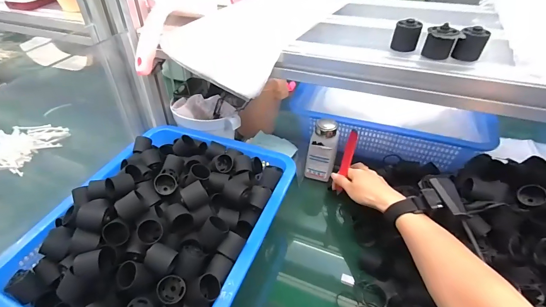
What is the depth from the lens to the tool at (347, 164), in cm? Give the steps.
Edges: (355, 130), (338, 191)
Real size parallel to the image plane ≈ 11.3 cm
Size in pixels = √((355 − 338)² + (191 − 130)²) = 63 px
Focal length ≈ 300 px
Distance = focal length × real size ÷ size in pixels = 300 × 11.3 ÷ 63 = 53.8 cm
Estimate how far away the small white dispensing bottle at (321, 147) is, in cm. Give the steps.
Edges: (328, 119), (316, 181)
Real size parallel to the image plane ≈ 12.9 cm
Size in pixels = √((328 − 316)² + (181 − 119)²) = 63 px
Distance = focal length × real size ÷ size in pixels = 300 × 12.9 ÷ 63 = 61.4 cm
